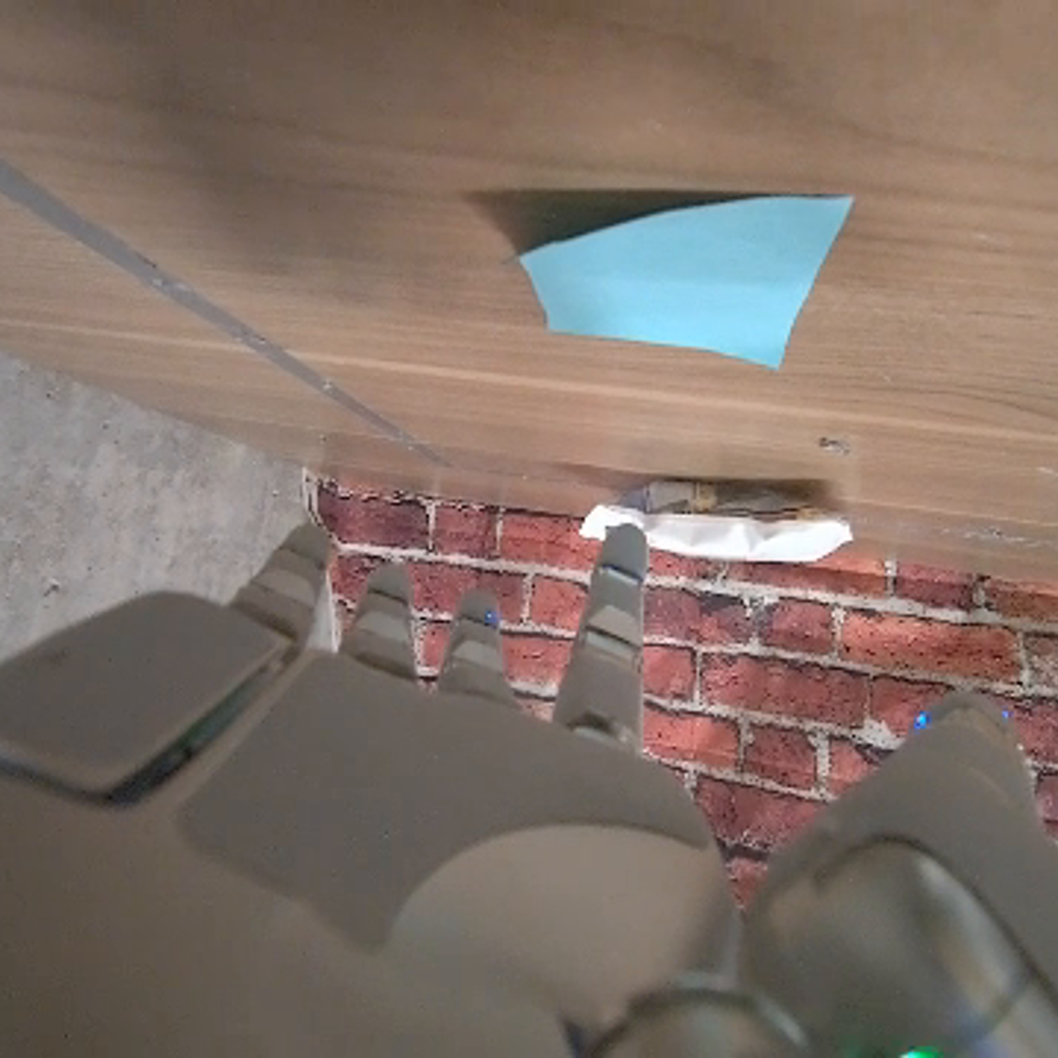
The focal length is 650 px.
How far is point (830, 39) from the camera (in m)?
0.096
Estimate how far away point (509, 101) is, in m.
0.119
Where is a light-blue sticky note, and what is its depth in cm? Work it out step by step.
Pixel: (692, 277)
Opposite edges: (533, 282), (812, 282)
Size in pixels = 812 − 533 = 279 px
Actual size ≈ 7.2 cm
Depth = focal length × actual size / size in pixels = 650 × 7.2 / 279 = 16.8 cm
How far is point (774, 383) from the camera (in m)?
0.237
